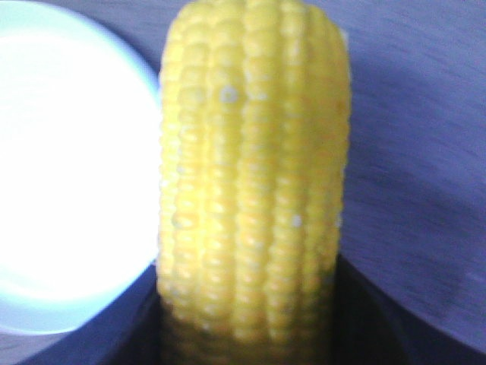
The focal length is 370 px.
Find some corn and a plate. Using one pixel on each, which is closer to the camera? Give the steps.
Corn: pixel (255, 72), depth ~ 7.6 cm
Plate: pixel (80, 118), depth ~ 21.9 cm
Compare the depths: 7.6 < 21.9
Closer: corn
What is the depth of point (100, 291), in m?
0.21
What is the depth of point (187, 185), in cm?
7.9
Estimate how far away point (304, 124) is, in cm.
7.7
